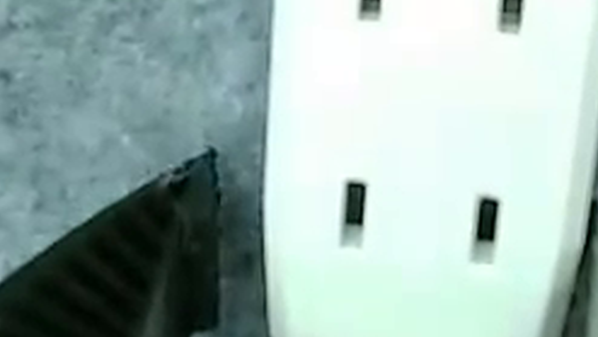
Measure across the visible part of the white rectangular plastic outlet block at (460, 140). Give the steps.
Actual size ≈ 3.1 cm
Edge pixels: (270, 126), (596, 151)
Apparent size = √((596 - 270)² + (151 - 126)²) = 327 px
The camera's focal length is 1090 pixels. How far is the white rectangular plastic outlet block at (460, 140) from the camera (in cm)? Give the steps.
Distance from the camera = focal length · actual size / apparent size = 1090 · 3.1 / 327 = 10.3 cm
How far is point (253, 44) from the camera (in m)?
0.116
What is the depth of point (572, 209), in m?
0.103
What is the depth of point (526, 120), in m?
0.101
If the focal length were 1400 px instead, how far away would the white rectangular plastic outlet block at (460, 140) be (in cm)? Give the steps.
Distance from the camera = focal length · actual size / apparent size = 1400 · 3.1 / 327 = 13.3 cm
